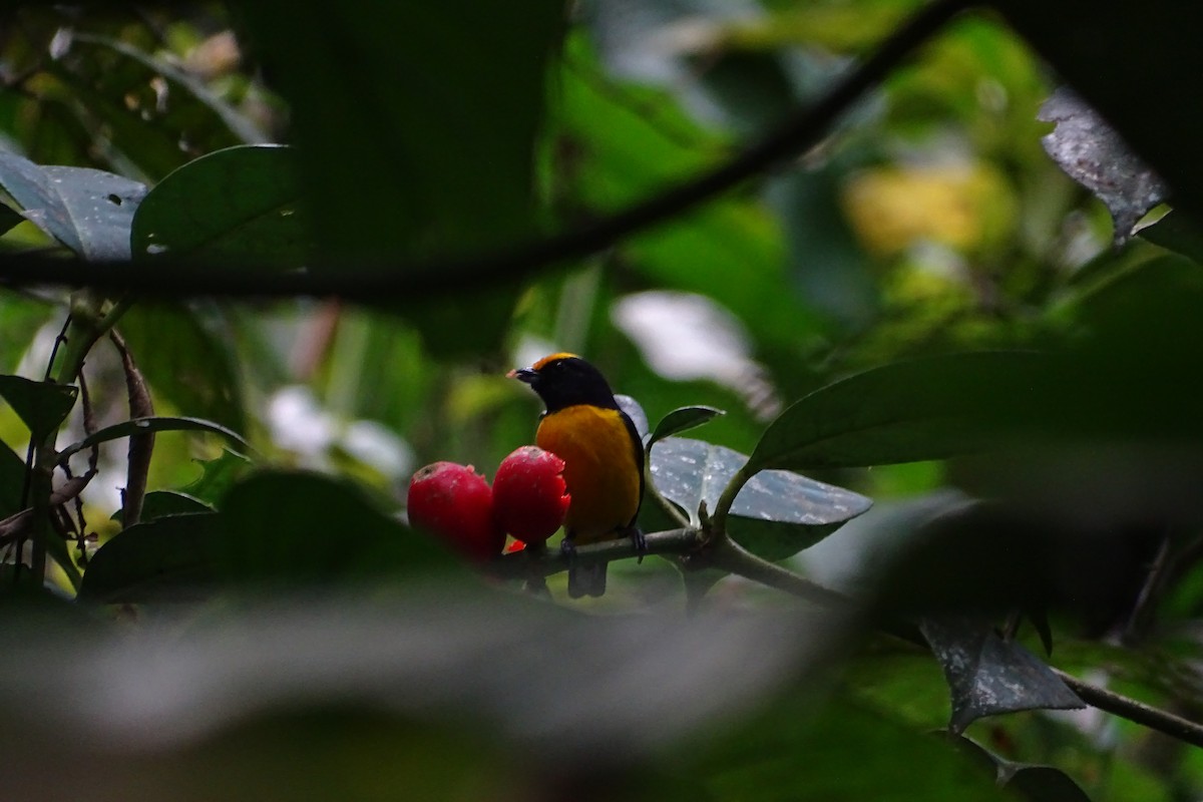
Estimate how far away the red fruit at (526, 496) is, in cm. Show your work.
Edge pixels: (531, 446), (531, 546)
Real size ≈ 3.7 cm
Size in pixels = 546 - 446 = 100 px
Focal length ≈ 15690 px
Depth = focal length · real size / size in pixels = 15690 · 3.7 / 100 = 580.5 cm
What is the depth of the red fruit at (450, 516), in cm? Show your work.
Edge pixels: (406, 511), (495, 512)
Real size ≈ 3.3 cm
Size in pixels = √((495 - 406)² + (512 - 511)²) = 89 px
Depth = focal length · real size / size in pixels = 15690 · 3.3 / 89 = 581.8 cm
